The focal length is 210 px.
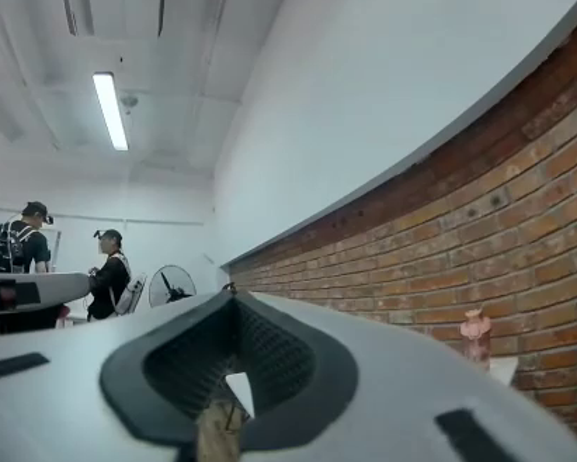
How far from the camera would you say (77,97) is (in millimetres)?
1487

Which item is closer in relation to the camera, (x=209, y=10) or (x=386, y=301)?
(x=386, y=301)

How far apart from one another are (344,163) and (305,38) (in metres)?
0.87

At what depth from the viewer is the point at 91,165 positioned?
2426 millimetres

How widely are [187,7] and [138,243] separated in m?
3.00

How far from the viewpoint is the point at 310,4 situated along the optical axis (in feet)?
2.82

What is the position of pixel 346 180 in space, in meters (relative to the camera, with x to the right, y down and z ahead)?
(0.246, -0.204, 0.883)

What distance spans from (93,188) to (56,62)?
1.98 meters

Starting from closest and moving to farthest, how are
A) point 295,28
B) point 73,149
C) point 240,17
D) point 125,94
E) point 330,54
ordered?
point 330,54 < point 295,28 < point 240,17 < point 125,94 < point 73,149

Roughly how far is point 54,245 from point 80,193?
3.023ft

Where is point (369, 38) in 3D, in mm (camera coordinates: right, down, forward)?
(376, -729, 634)

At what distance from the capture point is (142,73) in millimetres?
1532

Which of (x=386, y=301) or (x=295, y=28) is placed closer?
(x=386, y=301)

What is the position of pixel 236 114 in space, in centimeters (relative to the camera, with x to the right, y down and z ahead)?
(-58.8, -140.6, 224.2)

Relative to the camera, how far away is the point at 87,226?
2238 millimetres

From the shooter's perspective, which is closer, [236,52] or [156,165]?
[236,52]

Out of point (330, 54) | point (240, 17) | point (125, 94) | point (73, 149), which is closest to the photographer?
point (330, 54)

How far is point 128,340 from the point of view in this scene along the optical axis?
59 mm

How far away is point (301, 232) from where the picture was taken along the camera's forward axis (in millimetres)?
1447

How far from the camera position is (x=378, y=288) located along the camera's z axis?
930 millimetres

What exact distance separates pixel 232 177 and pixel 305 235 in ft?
4.68

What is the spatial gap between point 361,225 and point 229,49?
74.51 inches

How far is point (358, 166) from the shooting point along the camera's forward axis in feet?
2.67
